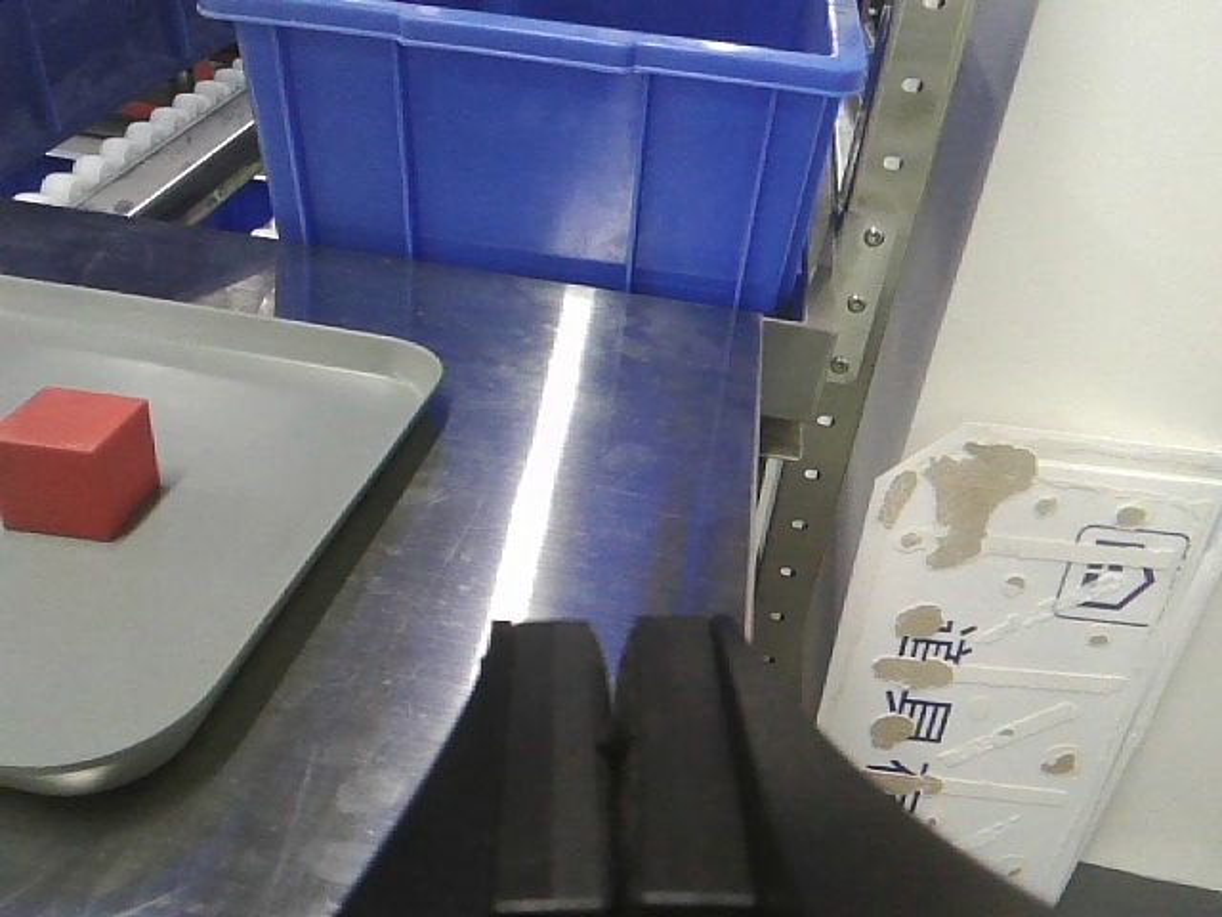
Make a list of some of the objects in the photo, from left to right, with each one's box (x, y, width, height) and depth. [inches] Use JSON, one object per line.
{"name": "red cube", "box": [0, 386, 160, 155], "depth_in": 11.8}
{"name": "gray tray", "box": [0, 277, 441, 518], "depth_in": 15.1}
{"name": "blue plastic bin", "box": [0, 0, 233, 176], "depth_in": 27.8}
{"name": "blue plastic bin", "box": [200, 0, 667, 311], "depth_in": 19.7}
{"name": "white panel", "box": [819, 426, 403, 476], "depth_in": 33.1}

